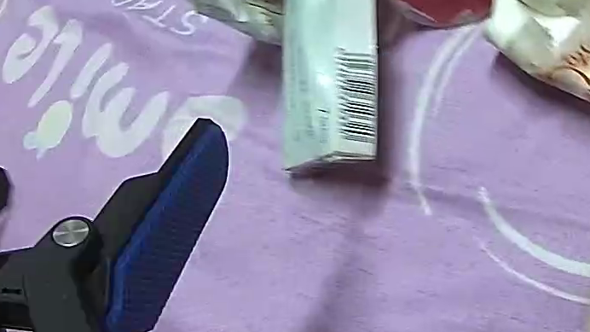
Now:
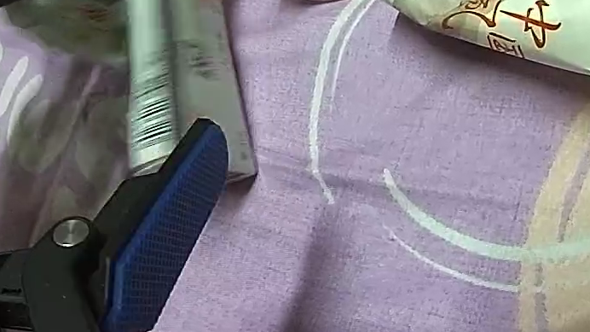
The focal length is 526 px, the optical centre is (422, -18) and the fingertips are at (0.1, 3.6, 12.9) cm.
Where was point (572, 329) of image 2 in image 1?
out of view
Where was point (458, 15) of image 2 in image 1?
[561, 70]
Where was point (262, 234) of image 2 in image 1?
[357, 237]
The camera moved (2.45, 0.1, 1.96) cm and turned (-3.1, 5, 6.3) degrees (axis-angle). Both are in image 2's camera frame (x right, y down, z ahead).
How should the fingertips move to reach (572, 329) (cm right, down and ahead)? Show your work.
In image 1: out of view, so can't triangulate
Depth: about 11.7 cm
Right of the camera: about 4.1 cm
Down from the camera: about 9.5 cm
Offset = (right, down, depth) - fingertips = (4.1, 9.5, 11.7) - (0.1, 3.6, 12.9) = (4.0, 5.9, -1.2) cm
If I closed now, would that point be between the fingertips? no
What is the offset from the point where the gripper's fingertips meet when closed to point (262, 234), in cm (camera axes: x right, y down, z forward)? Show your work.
In image 1: (357, 237)
Lens distortion: too large to triangulate
Depth: about 15.4 cm
Right of the camera: about -5.3 cm
Down from the camera: about 8.3 cm
Offset = (right, down, depth) - fingertips = (-5.3, 8.3, 15.4) - (0.1, 3.6, 12.9) = (-5.4, 4.7, 2.5) cm
If I closed now, would that point be between the fingertips? no
